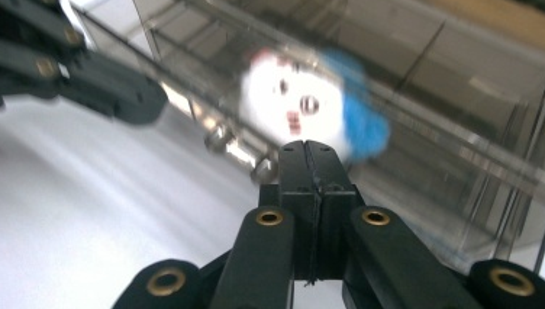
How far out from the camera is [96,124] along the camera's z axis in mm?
238

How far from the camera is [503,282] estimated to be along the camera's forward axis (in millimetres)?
54

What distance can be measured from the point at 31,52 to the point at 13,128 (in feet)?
0.46

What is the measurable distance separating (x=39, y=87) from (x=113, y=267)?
0.11 m

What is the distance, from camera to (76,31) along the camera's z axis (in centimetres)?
14.2

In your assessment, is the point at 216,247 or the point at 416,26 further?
the point at 416,26

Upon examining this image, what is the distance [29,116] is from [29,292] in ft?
0.42

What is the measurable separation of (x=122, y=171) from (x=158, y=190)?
0.100 feet

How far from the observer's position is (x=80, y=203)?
209 mm

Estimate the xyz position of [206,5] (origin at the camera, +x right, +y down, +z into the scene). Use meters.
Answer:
(-0.032, -0.072, 0.151)

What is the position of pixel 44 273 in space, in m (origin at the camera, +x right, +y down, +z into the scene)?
(-0.134, 0.070, 0.188)

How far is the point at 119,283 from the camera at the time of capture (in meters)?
0.19

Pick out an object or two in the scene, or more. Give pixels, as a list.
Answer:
- wall [441, 95]
- toy [305, 106]

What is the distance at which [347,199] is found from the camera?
75mm

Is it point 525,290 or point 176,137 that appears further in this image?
point 176,137

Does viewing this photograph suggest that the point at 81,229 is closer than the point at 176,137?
Yes

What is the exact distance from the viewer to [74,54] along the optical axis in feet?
0.46

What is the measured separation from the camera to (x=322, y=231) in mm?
77
